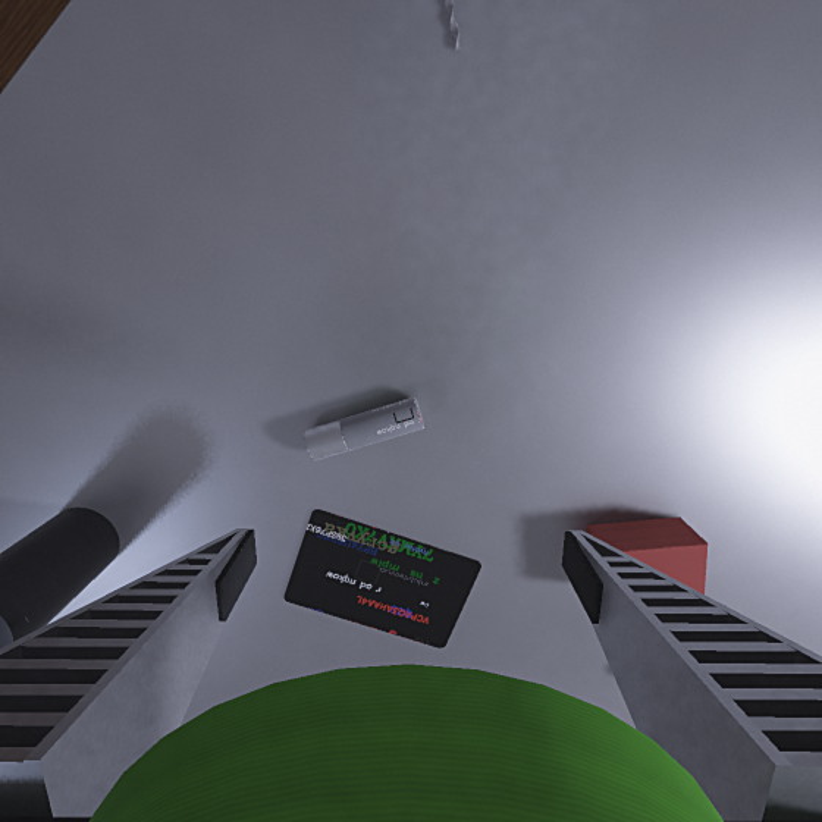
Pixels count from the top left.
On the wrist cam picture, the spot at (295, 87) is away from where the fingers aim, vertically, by 5.4 inches up.
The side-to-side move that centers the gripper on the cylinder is 5.7 inches to the left.
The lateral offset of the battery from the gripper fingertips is 0.8 inches to the left.
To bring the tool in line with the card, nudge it left.
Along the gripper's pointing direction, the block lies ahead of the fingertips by 2.9 inches.
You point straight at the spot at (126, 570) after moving 5.5 inches to the left and 2.8 inches down.
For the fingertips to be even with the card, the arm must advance 3.8 inches.
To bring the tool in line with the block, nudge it right.
